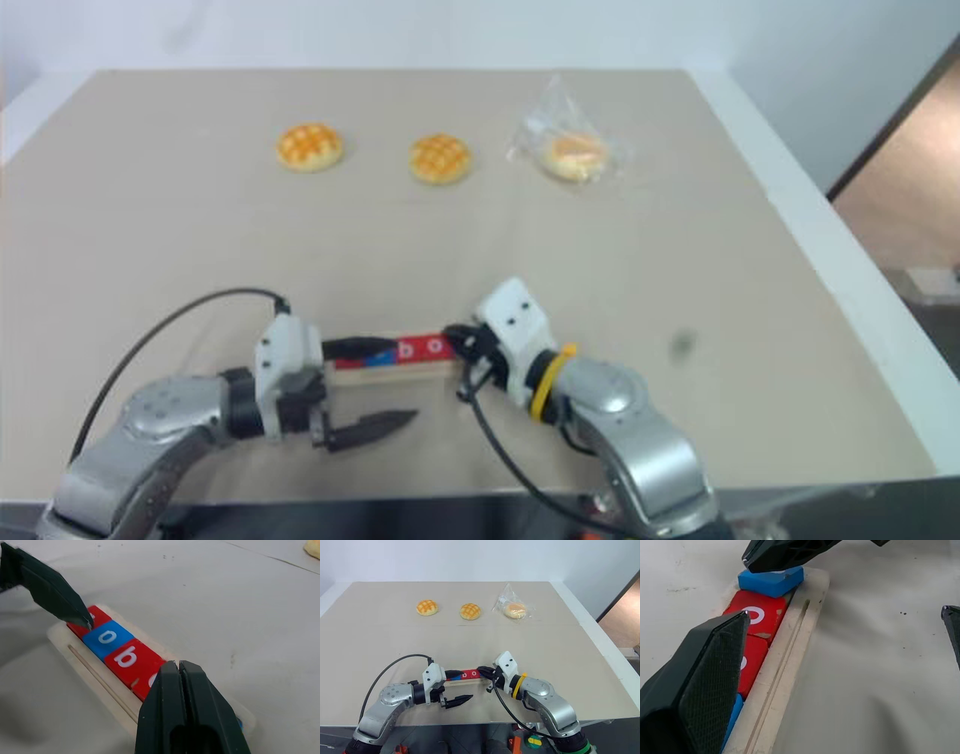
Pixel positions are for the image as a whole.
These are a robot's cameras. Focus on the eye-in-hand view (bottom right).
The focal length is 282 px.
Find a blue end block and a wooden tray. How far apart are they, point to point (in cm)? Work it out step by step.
Blue end block: pixel (770, 581), depth ~ 16.4 cm
Wooden tray: pixel (801, 639), depth ~ 15.8 cm
Difference in the image plane ~ 3.8 cm
Depth difference = 16.4 - 15.8 = 0.6 cm
Straight-line distance = sqrt(difference in the image plane**2 + depth difference**2) = sqrt(3.8**2 + 0.6**2) = 3.8 cm
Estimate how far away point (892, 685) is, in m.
0.146
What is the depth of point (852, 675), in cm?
15.0
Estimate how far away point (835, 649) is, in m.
0.162
